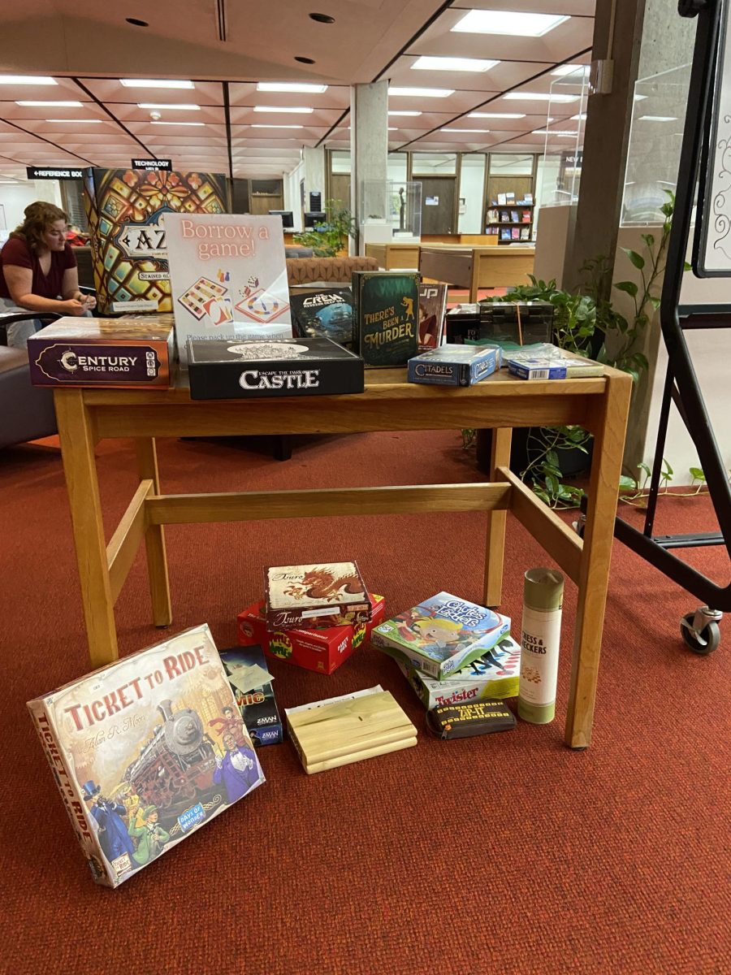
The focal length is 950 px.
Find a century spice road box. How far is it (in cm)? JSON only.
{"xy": [102, 354], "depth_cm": 144.0}
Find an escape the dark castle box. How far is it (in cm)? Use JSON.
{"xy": [273, 367], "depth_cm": 143.4}
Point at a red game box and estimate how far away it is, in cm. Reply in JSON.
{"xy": [306, 640], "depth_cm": 205.1}
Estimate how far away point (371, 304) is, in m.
1.566
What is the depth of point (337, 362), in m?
1.451
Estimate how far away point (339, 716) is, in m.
1.862
